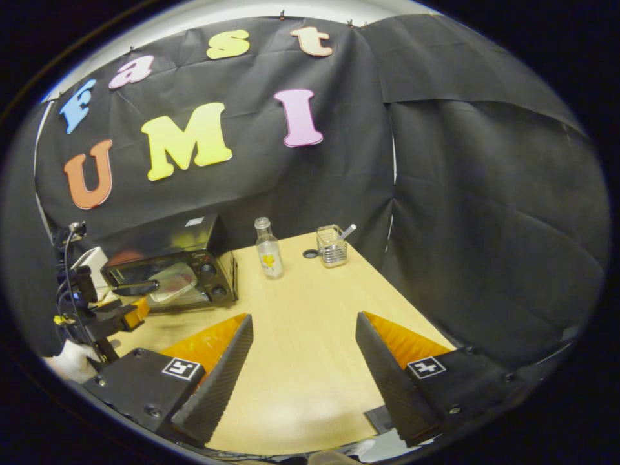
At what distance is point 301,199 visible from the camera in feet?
2.733

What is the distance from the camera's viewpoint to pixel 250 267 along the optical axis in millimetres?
605

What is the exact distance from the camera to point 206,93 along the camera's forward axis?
1.809 feet

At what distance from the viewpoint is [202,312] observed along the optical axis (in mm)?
428

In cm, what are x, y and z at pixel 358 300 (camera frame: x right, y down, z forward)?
(11.7, 18.1, 45.1)

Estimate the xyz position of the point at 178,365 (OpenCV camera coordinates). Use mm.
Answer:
(-57, 66, 58)

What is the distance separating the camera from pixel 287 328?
38.9 centimetres

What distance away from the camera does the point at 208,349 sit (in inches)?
3.35

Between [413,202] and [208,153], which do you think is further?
[413,202]

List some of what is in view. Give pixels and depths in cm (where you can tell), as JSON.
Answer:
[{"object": "glass bottle", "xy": [268, 256]}, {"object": "wire holder", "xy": [331, 245]}, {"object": "wooden table", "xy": [305, 361], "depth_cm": 30.8}, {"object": "oven", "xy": [176, 258], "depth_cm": 37.0}]

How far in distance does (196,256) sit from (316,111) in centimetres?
74.3

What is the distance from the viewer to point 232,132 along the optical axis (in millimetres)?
652

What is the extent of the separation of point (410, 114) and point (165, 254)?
3.297ft

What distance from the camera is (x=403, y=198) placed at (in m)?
0.872

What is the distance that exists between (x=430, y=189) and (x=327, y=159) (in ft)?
1.462

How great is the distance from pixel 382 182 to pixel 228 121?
2.408 ft

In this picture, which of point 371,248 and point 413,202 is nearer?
point 413,202

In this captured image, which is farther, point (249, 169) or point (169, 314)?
point (249, 169)
